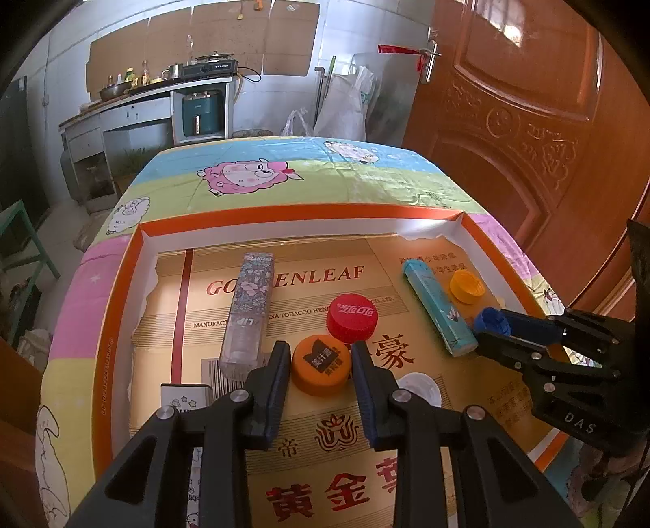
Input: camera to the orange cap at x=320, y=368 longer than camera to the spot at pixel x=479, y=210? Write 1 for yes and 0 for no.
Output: 0
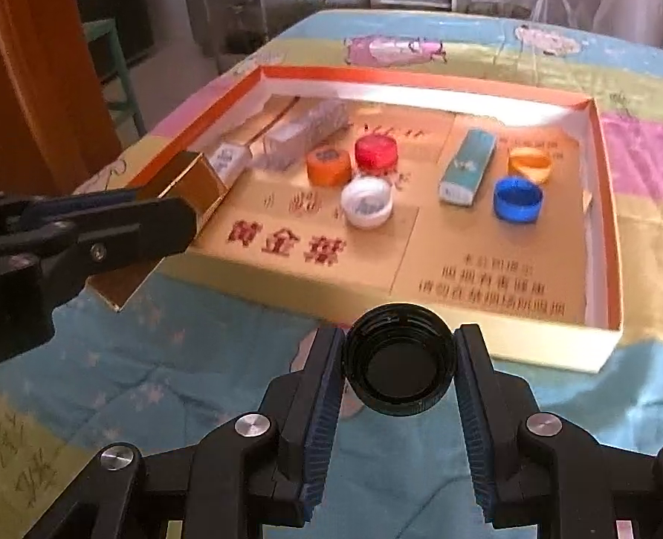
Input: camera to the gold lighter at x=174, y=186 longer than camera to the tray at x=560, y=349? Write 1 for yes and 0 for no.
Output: 0
